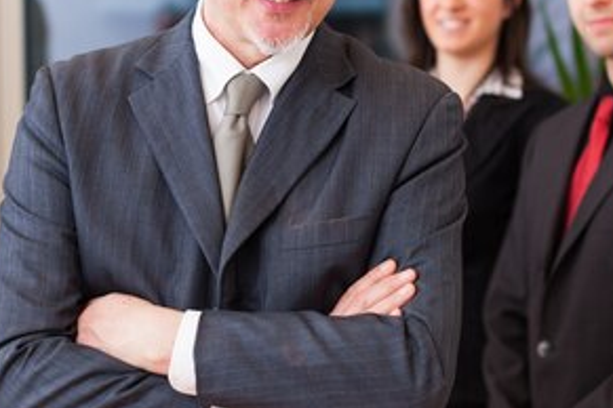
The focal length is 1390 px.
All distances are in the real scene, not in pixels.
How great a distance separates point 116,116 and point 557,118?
136 cm

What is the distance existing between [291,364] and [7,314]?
0.38m

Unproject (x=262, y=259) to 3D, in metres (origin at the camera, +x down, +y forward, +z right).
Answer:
(0.07, 1.79, -0.06)

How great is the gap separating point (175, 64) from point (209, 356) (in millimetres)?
410

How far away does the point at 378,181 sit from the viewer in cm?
181

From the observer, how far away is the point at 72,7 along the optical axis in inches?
166

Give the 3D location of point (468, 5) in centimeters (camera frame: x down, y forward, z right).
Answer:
(-47, 328, 38)

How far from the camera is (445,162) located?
186 centimetres

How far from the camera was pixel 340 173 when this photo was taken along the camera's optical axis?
180cm

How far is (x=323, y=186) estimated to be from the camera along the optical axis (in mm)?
1801

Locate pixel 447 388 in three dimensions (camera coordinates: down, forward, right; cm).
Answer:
(23, 179, 18)

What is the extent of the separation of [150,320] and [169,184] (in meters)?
0.18

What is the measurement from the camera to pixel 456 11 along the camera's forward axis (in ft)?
10.7

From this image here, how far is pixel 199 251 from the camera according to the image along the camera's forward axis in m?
1.78

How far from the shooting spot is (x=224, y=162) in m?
1.83

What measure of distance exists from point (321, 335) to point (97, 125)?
1.32 ft

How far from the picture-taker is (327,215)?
1.79 meters

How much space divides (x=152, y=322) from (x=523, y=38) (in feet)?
6.00

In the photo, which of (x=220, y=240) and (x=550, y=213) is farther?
(x=550, y=213)

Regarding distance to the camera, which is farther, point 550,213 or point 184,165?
point 550,213

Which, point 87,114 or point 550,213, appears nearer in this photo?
point 87,114
